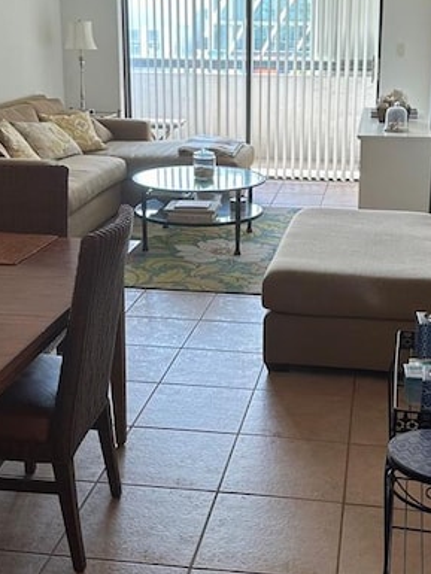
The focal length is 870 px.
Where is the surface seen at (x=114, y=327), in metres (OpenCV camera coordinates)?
(-0.31, 0.12, 2.69)

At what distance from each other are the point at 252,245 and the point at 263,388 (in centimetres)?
231

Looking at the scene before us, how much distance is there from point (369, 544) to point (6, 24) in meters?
5.84

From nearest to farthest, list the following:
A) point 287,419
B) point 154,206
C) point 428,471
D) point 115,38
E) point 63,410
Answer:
point 428,471 → point 63,410 → point 287,419 → point 154,206 → point 115,38

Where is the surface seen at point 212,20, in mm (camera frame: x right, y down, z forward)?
(-29, -2551, 8164)

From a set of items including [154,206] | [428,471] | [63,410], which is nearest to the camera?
[428,471]

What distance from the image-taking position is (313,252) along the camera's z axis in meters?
4.00

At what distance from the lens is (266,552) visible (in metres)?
2.67

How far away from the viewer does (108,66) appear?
8489mm

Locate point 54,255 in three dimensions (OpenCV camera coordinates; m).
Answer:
(-0.55, -0.11, 3.02)

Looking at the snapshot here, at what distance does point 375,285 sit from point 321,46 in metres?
4.93

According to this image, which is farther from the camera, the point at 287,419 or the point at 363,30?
the point at 363,30

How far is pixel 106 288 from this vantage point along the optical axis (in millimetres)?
2447

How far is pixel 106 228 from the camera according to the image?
2397 millimetres

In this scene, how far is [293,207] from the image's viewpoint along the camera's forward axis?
23.5 feet

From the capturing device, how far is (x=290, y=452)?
128 inches

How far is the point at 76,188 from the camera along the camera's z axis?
5833mm

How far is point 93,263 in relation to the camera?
7.49 feet

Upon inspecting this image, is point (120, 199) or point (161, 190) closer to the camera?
point (161, 190)

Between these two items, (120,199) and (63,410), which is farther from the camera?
(120,199)

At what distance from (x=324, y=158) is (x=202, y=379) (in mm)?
4880

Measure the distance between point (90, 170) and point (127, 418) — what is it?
3.15 meters

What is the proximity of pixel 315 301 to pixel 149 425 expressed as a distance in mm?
881
